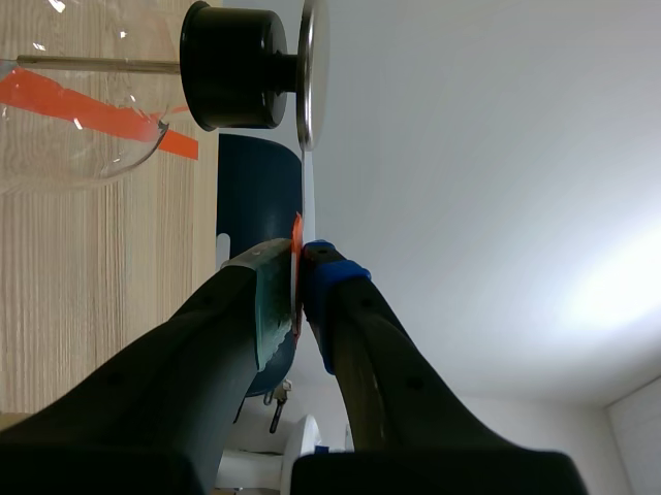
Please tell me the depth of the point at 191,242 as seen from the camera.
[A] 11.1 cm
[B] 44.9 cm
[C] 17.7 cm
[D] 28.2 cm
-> [B]
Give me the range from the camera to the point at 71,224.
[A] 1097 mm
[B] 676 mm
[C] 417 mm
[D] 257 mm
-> [D]
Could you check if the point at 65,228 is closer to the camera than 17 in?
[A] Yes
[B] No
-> [A]
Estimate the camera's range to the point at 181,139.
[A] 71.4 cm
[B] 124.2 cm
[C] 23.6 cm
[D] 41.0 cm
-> [D]
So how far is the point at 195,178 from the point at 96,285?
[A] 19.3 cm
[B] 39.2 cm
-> [A]
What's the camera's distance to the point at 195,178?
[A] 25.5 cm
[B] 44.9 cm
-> [B]
